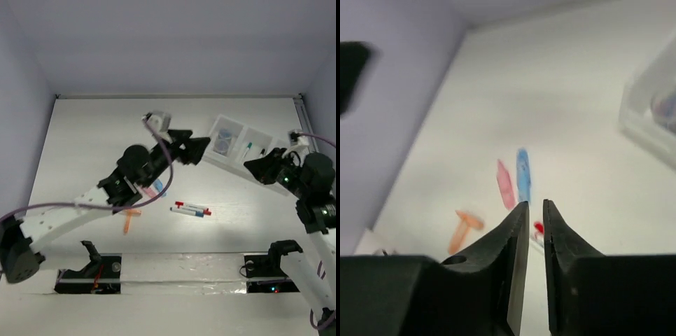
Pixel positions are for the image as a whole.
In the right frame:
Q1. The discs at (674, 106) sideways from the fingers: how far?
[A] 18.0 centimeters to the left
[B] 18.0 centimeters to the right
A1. [B] 18.0 centimeters to the right

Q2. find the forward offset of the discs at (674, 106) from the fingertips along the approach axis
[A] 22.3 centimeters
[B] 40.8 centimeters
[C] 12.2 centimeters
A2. [A] 22.3 centimeters

